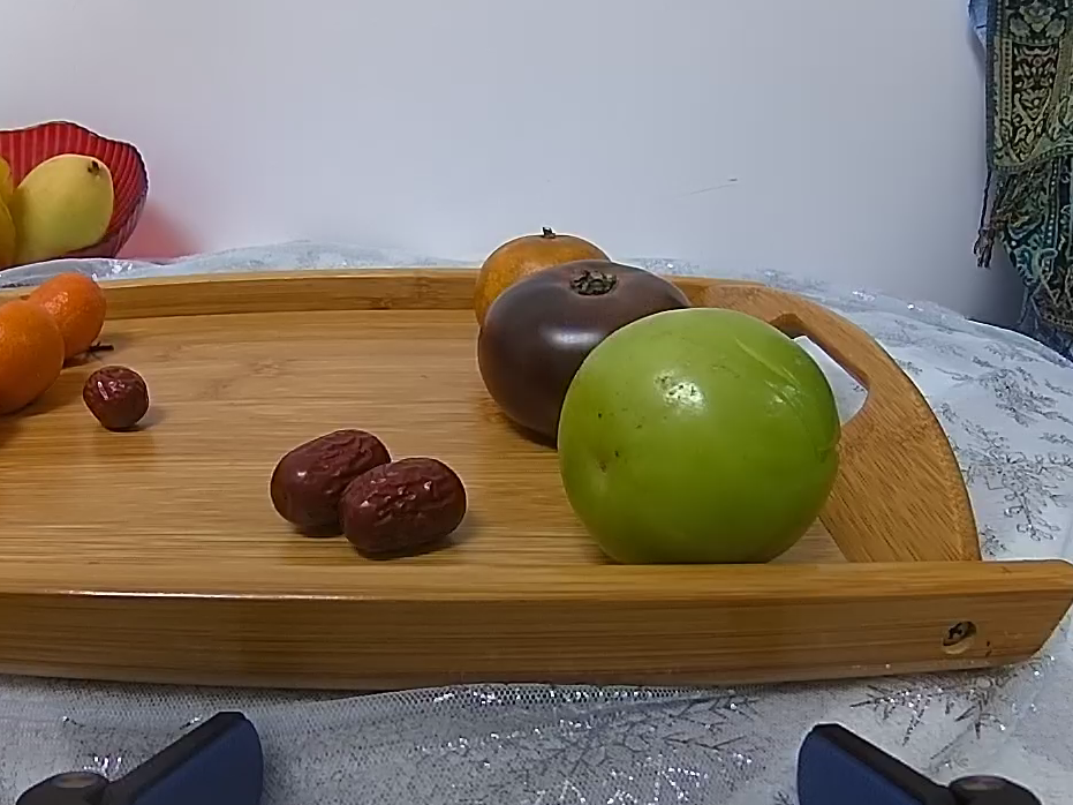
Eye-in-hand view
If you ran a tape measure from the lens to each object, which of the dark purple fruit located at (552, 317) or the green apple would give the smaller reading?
the green apple
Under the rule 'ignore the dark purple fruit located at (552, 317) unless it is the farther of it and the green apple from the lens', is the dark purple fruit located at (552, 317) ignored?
no
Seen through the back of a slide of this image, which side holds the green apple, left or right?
left
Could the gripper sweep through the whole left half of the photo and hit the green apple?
no
